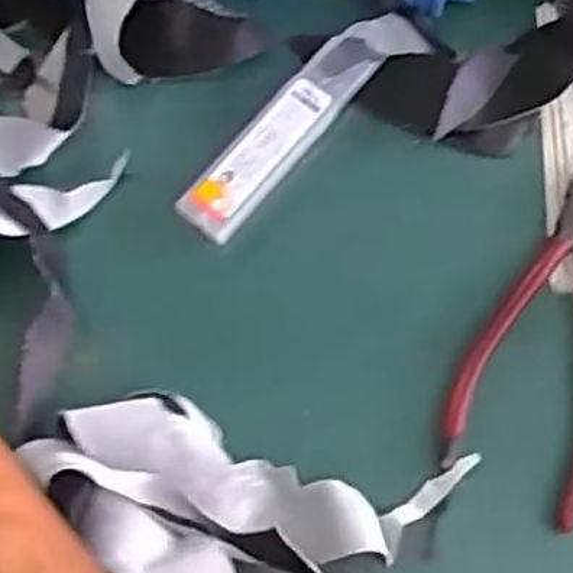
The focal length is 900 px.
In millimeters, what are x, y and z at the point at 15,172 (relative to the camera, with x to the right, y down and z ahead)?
(-115, -49, 387)

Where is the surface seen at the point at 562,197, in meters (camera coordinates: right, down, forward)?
(0.121, -0.039, 0.385)

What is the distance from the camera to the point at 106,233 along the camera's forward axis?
1.261ft

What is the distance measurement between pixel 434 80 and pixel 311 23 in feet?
0.21

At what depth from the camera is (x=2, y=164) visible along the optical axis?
1.261 ft

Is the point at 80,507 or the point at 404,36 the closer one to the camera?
the point at 80,507

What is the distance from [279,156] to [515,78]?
0.12 metres

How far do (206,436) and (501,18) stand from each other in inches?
9.70

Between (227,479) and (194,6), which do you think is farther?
(194,6)

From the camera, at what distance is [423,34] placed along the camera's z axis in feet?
1.35

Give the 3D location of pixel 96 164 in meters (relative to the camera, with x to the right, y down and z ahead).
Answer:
(-0.083, -0.053, 0.393)

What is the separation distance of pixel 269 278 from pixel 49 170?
0.350 ft

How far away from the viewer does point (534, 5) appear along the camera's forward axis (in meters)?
0.43

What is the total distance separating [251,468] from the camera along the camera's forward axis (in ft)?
1.12

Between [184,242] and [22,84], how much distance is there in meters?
0.10

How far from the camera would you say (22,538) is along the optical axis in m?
0.29

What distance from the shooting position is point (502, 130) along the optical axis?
15.65 inches

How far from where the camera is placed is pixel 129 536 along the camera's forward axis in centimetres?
32.7

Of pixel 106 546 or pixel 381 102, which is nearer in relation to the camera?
pixel 106 546

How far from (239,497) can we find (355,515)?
0.145 feet

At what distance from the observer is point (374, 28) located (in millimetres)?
409
